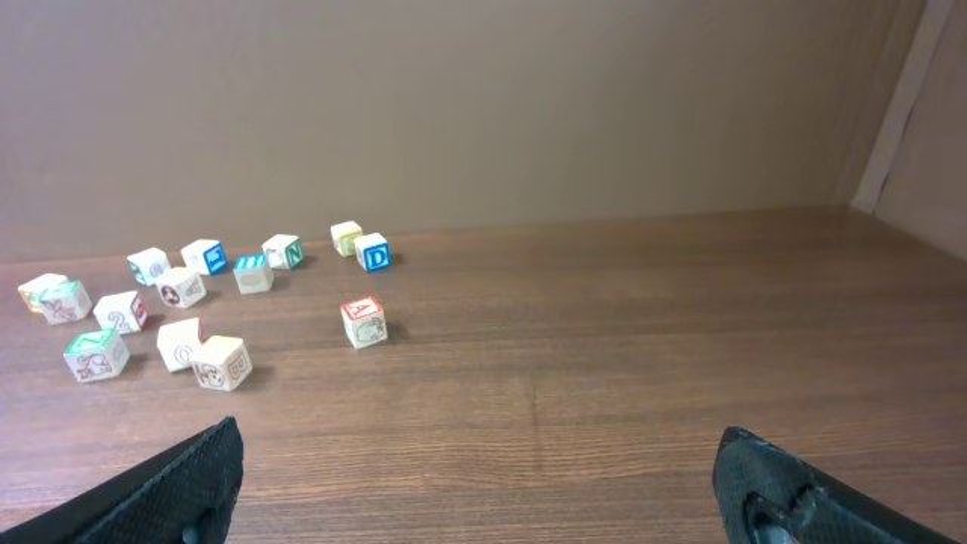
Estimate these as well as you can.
[request] Is the pale cube at (222, 364) found on the right side of the jaws from the camera's view? Yes or no?
[reply] no
[request] Still short of the pale cube at (222, 364) after the jaws advance 55 centimetres straight ahead? Yes or no?
[reply] no
